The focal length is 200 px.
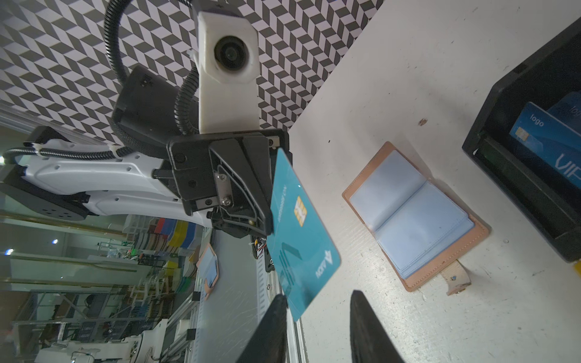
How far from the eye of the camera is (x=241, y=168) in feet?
0.48

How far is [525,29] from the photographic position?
0.758ft

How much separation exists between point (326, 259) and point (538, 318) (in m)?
0.21

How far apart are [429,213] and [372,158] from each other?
0.12 m

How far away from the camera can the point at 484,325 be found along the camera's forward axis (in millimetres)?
179

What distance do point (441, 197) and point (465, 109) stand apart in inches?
4.24

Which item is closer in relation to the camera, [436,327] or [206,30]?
[206,30]

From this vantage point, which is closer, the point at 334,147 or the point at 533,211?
the point at 533,211

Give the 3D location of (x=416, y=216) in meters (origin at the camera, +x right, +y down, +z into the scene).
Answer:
(0.140, 0.031, 0.248)

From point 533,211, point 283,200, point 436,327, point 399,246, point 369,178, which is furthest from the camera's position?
point 369,178

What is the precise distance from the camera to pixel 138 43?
1.455 feet

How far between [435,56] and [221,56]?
12.66 inches

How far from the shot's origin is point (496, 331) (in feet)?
0.57

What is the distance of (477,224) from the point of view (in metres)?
0.20

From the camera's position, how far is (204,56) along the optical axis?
132 mm

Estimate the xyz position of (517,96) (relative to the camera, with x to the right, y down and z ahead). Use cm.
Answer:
(18.1, -7.2, 17.0)

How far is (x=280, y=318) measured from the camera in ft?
0.26

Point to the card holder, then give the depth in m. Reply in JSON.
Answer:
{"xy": [415, 217], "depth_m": 0.248}
